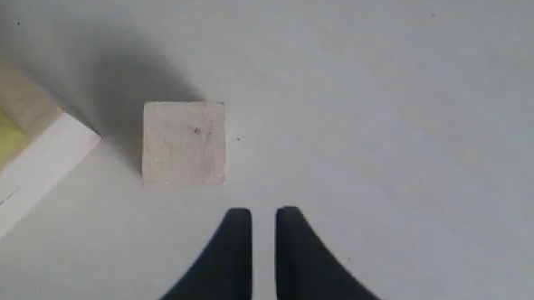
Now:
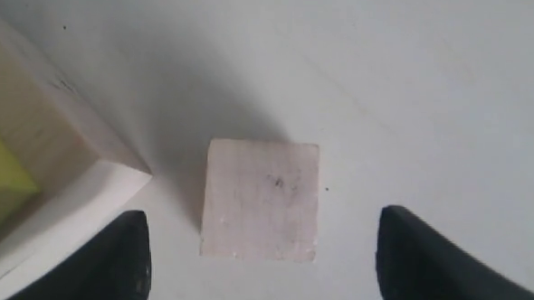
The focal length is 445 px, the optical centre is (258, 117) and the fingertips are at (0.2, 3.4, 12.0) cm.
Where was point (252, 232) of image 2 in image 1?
[179, 167]
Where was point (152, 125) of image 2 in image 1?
[97, 98]
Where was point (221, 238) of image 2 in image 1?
[156, 172]
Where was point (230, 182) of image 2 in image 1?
[161, 132]
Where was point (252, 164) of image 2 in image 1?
[176, 118]
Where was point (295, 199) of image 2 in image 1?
[209, 141]
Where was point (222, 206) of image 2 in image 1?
[156, 150]
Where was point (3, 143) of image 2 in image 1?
out of view
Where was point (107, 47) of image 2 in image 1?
[55, 38]
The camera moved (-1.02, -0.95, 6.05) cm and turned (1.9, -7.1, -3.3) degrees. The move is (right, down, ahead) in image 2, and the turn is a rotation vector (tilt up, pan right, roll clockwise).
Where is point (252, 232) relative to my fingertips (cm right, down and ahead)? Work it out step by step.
In image 1: (179, 167)
Lens distortion: small
With the camera's turn undone = (179, 167) rotated by (-1.9, 7.1, 3.3) degrees = (232, 178)
Disparity in y = 178 - 232 = -54 px
Pixels from centre = 178 - 117 = 61 px
Depth = (focal length * move down - pixels from centre * move ahead) / disparity = (445 * (-0.95) - 61 * 6.05) / (-54) = (-422.75 - 369.05) / (-54) = -791.8 / (-54) = 14.7 cm
Right of the camera = (x - centre x) * depth / focal length = (252 - 258) * 14.7 / 445 = -0.2 cm
Down from the camera = (y - centre y) * depth / focal length = (232 - 117) * 14.7 / 445 = 3.8 cm
Offset = (right, down, depth) - fingertips = (-0.2, 3.8, 14.7) - (0.2, 3.4, 12.0) = (-0.4, 0.4, 2.7) cm
Would closing now pinch that exact spot? no
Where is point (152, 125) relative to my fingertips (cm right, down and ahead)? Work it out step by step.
In image 1: (97, 98)
Lens distortion: small
With the camera's turn undone = (97, 98) rotated by (-1.9, 7.1, 3.3) degrees = (158, 106)
Disparity in y = 106 - 125 = -19 px
Pixels from centre = 106 - 117 = -11 px
Depth = (focal length * move down - pixels from centre * move ahead) / disparity = (445 * (-0.95) - (-11) * 6.05) / (-19) = (-422.75 - (-66.55)) / (-19) = -356.2 / (-19) = 18.7 cm
Right of the camera = (x - centre x) * depth / focal length = (152 - 258) * 18.7 / 445 = -4.5 cm
Down from the camera = (y - centre y) * depth / focal length = (125 - 117) * 18.7 / 445 = 0.3 cm
Offset = (right, down, depth) - fingertips = (-4.5, 0.3, 18.7) - (0.2, 3.4, 12.0) = (-4.7, -3.1, 6.7) cm
Would closing now pinch that exact spot? no
